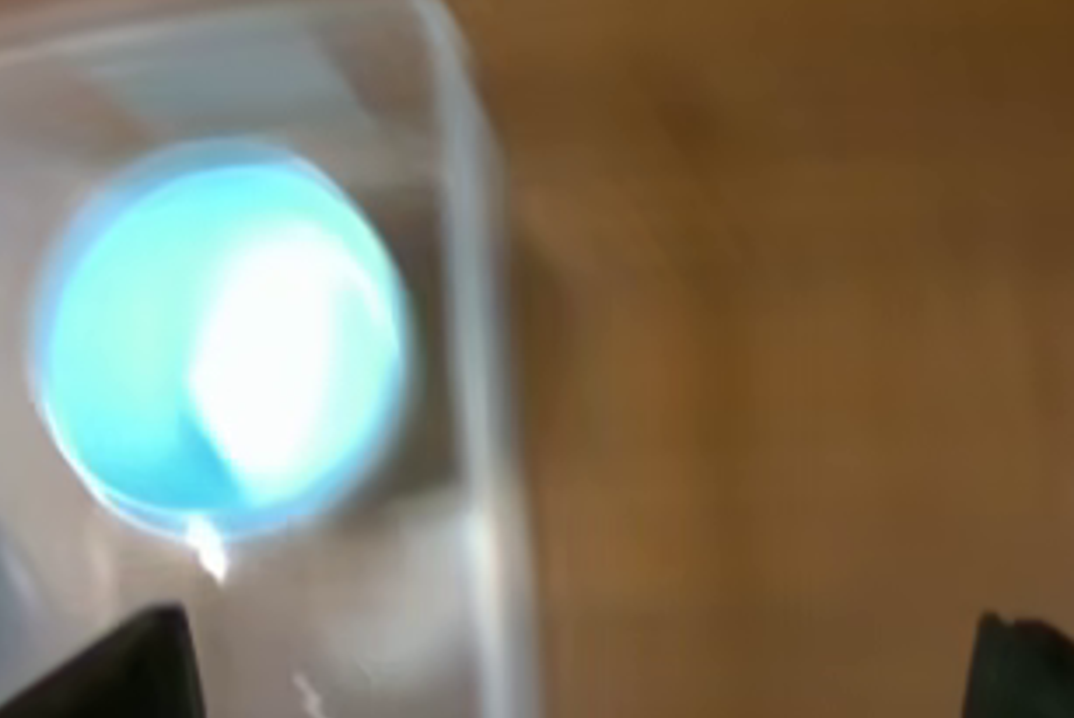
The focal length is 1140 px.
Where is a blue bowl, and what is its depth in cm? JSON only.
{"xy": [222, 316], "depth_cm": 39.8}
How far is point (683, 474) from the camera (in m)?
0.39
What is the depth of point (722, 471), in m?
0.39
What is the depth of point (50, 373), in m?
0.37
